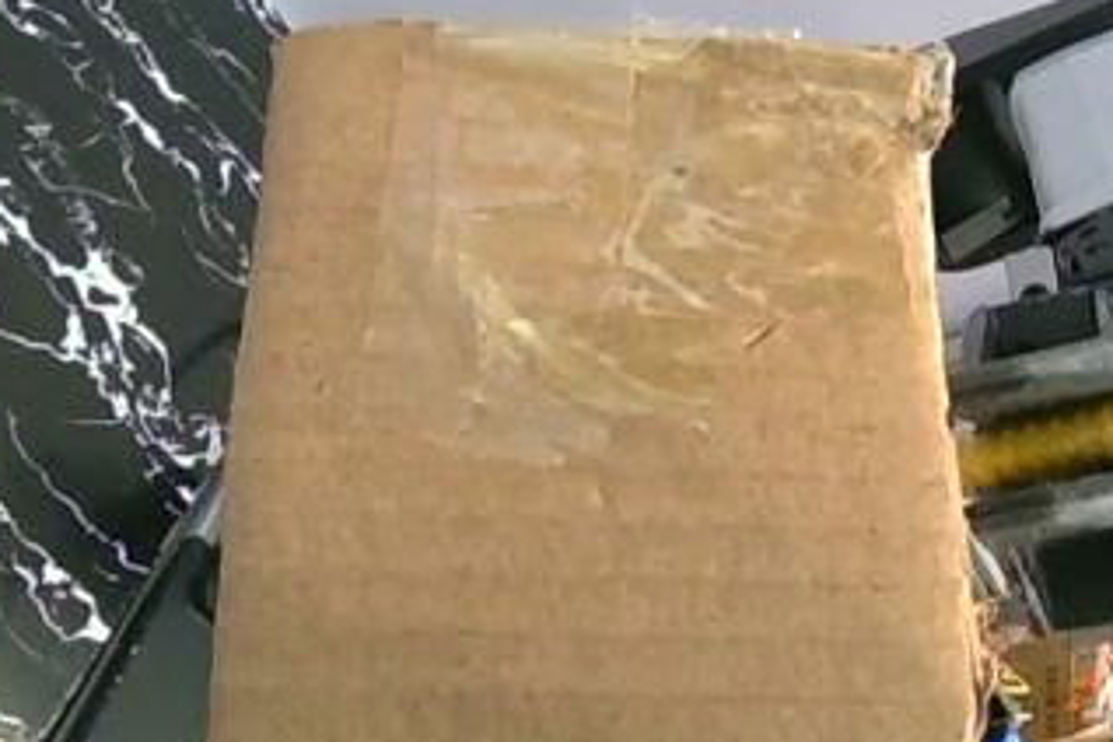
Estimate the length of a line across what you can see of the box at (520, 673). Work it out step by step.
Actual size ~ 5.0 cm
Edges: (215, 673), (971, 673)
Size in the image = 971 - 215 = 756 px
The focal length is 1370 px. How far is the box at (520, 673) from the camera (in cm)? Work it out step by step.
Distance from the camera = focal length * actual size / size in the image = 1370 * 5.0 / 756 = 9.1 cm
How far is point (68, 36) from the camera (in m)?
0.635
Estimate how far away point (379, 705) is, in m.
0.087
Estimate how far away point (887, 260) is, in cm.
10.1
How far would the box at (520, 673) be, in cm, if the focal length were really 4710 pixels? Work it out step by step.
Distance from the camera = focal length * actual size / size in the image = 4710 * 5.0 / 756 = 31.2 cm
